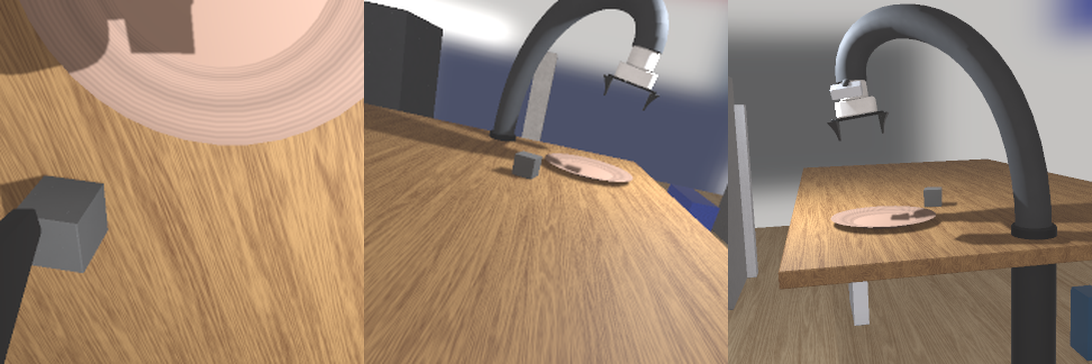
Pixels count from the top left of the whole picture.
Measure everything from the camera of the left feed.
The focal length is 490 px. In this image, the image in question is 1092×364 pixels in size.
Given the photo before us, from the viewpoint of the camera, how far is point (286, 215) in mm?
373

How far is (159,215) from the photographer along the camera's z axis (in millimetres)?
404

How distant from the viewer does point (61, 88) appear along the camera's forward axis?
355 millimetres

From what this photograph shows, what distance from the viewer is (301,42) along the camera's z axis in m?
0.284

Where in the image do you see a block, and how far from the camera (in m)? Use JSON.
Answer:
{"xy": [68, 221], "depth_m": 0.364}

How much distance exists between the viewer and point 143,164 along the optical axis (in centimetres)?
37.7

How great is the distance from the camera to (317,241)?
381mm
